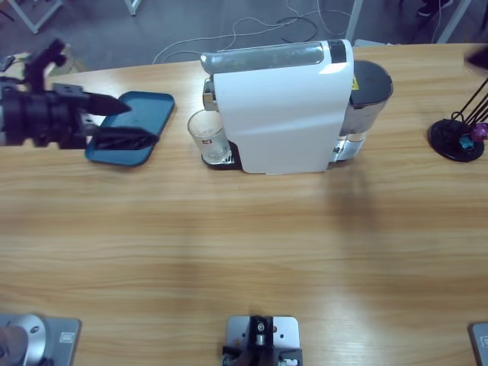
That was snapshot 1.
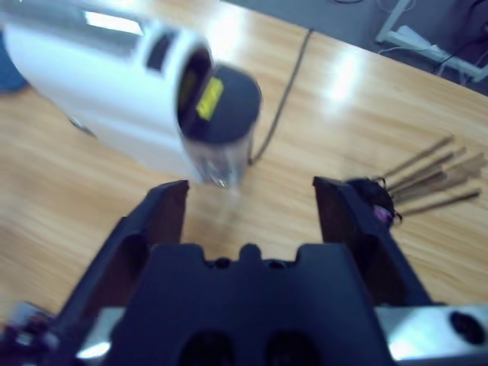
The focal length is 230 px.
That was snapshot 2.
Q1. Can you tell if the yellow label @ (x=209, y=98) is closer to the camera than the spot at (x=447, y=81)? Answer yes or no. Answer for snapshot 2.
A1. Yes.

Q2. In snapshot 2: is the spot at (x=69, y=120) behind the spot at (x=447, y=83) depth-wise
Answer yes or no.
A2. No.

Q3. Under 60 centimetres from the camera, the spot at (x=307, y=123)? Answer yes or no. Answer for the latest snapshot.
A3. Yes.

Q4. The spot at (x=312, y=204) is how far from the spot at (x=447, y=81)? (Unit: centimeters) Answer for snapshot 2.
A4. 43.2

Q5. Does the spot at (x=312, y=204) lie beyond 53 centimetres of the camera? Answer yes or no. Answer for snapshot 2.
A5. No.

